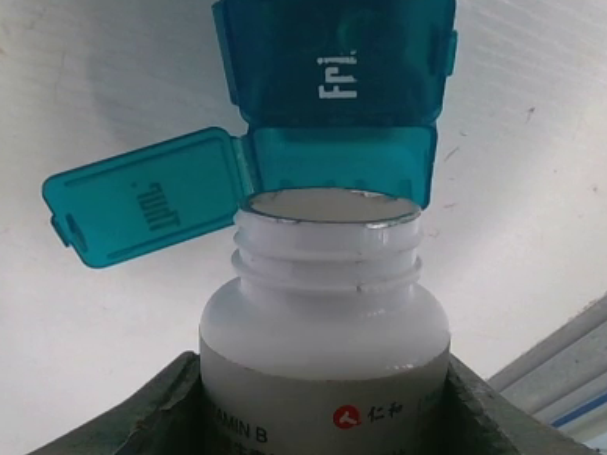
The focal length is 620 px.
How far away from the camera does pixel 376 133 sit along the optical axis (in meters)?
0.122

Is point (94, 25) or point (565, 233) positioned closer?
point (94, 25)

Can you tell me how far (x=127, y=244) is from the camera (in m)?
0.136

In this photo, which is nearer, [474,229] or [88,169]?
[88,169]

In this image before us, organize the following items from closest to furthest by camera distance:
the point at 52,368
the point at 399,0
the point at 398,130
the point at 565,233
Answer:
the point at 399,0 < the point at 398,130 < the point at 565,233 < the point at 52,368

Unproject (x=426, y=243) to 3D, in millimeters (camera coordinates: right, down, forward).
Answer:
(37, 5, 183)

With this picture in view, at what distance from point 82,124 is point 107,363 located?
5.24 inches

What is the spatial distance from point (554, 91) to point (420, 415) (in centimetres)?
8.0

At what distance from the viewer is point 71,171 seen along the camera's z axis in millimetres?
120

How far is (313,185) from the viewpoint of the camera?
0.438 ft

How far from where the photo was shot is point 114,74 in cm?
14.3

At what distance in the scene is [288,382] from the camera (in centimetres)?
10.1

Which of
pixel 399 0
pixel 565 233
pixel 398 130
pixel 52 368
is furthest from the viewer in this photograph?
pixel 52 368

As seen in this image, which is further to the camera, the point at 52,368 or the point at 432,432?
the point at 52,368

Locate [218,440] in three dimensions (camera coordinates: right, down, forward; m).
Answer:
(-0.016, 0.040, 0.114)

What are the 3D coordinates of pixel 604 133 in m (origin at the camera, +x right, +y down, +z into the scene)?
(0.073, -0.023, 0.147)

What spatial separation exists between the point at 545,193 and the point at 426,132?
2.34 inches

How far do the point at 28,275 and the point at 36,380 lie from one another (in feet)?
0.288

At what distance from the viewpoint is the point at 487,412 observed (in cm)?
9.7

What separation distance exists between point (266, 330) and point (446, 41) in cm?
5.8

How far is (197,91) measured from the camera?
0.146 metres

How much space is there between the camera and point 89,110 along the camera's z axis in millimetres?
152

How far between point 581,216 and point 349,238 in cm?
9.9
